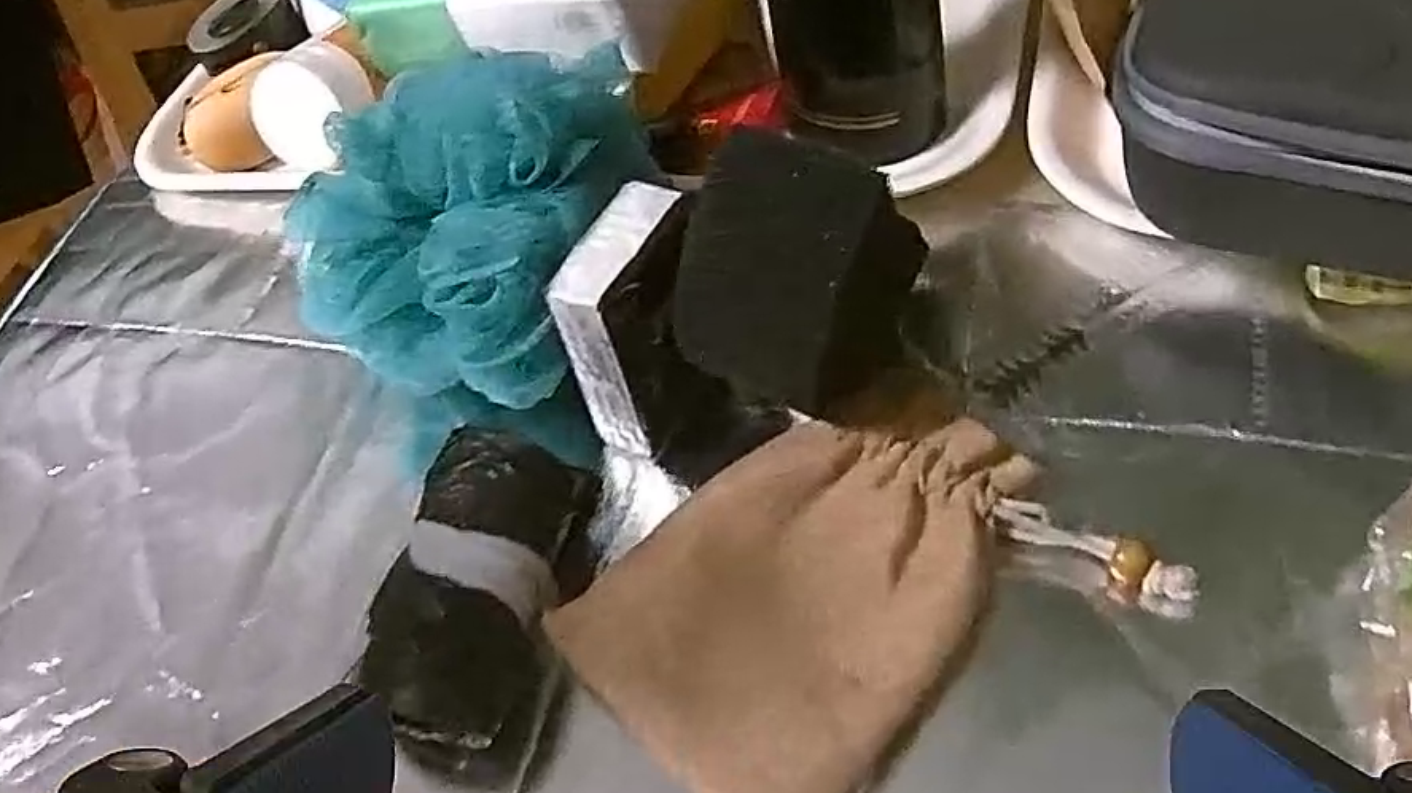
The maximum extent of the tan pouch is roughly thirteen centimetres.
The distance between the lens and the tan pouch is thirty-three centimetres.
The camera sees the pouf at a depth of thirty-six centimetres.
